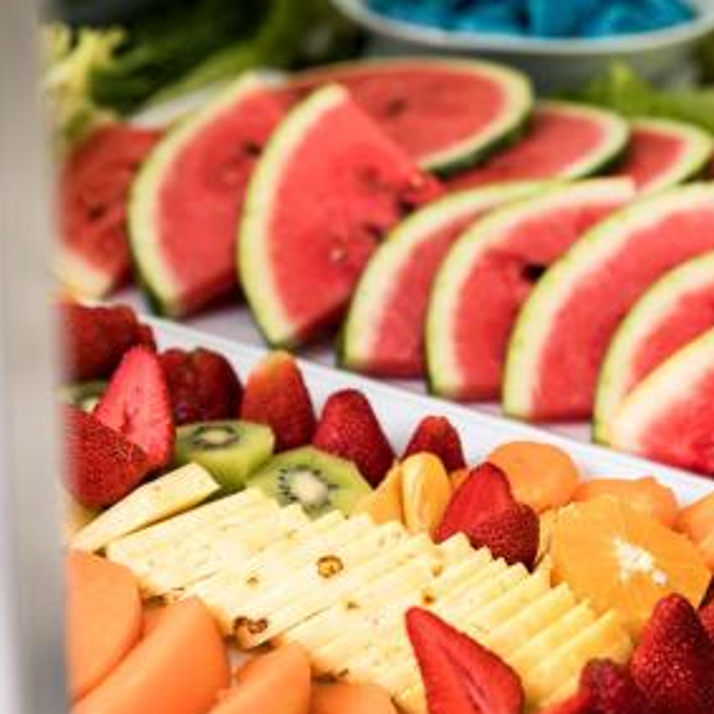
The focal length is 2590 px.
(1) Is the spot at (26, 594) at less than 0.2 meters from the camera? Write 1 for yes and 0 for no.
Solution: 0
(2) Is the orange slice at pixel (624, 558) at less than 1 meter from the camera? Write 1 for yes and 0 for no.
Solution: 1
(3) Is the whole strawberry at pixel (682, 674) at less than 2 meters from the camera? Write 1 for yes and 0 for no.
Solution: 1
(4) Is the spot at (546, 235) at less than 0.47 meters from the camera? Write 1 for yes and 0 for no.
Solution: 0
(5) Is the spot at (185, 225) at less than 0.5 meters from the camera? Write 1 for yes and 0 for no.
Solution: 0
